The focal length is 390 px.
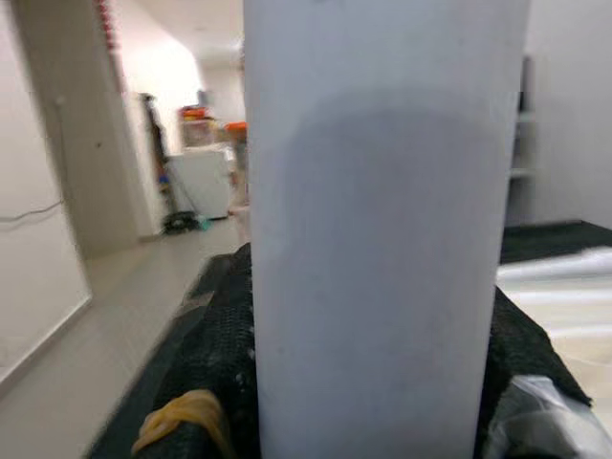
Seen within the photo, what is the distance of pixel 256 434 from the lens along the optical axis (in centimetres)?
6.2

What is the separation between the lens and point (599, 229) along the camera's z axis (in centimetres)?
79.3

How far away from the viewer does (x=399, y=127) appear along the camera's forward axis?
2.14 inches

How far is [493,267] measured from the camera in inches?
2.39

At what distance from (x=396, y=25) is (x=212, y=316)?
5.2 cm

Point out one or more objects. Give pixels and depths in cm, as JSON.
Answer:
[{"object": "white leg", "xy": [382, 240], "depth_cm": 5.4}]

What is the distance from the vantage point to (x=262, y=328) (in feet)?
0.190

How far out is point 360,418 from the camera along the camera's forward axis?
0.054m

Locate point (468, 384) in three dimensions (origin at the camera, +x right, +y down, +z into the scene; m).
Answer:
(0.024, 0.023, 0.057)

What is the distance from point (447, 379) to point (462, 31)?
0.049 meters

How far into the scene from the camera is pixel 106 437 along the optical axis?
1.120ft

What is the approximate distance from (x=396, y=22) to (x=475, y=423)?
61 millimetres

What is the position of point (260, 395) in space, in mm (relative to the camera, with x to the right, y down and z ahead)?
(-7, 26, 60)

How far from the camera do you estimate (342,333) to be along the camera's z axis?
0.053 meters
